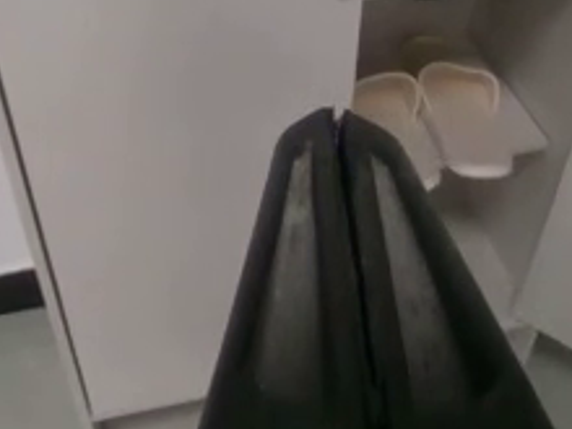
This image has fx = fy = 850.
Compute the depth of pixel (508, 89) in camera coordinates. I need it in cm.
84.9 cm.
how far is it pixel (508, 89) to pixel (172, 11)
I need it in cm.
~45.7 cm
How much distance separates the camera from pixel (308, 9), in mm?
Close to 518 mm.
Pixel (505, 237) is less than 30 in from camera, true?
No.
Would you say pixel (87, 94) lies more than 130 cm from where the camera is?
No.
